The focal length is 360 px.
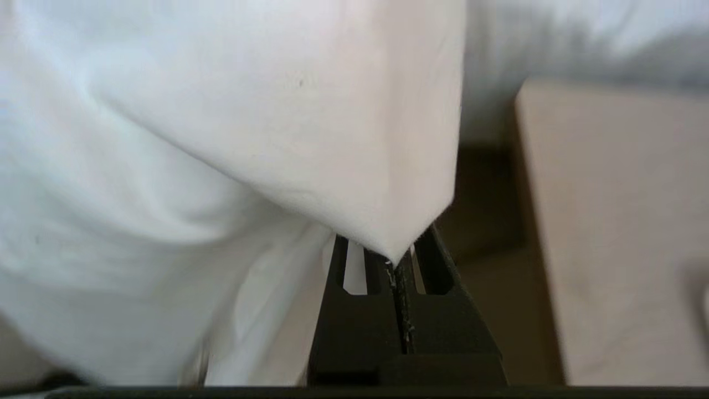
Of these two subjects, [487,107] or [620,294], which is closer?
[620,294]

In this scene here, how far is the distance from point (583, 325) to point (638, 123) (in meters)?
0.203

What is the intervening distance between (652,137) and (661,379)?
0.207m

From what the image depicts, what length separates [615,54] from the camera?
1.080 ft

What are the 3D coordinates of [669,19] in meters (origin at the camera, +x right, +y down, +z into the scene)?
(0.276, -0.160, 0.316)

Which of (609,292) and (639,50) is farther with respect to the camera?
(639,50)

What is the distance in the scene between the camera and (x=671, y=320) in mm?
270

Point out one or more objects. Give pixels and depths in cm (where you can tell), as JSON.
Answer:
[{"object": "duvet", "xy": [310, 121]}, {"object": "beige block", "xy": [609, 221], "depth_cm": 29.1}]

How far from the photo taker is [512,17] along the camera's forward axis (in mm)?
299

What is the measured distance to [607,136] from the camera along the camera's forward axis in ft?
1.049

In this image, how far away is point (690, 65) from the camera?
35.6 cm

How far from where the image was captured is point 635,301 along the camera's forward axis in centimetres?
27.1

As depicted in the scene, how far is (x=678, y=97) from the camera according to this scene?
13.98 inches

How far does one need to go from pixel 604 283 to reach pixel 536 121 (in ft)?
0.462

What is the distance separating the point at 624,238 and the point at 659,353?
86mm

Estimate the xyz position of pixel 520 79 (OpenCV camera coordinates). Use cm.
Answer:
(16.0, -11.9, 35.1)

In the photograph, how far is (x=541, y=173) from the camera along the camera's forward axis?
0.294 m

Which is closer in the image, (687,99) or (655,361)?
(655,361)
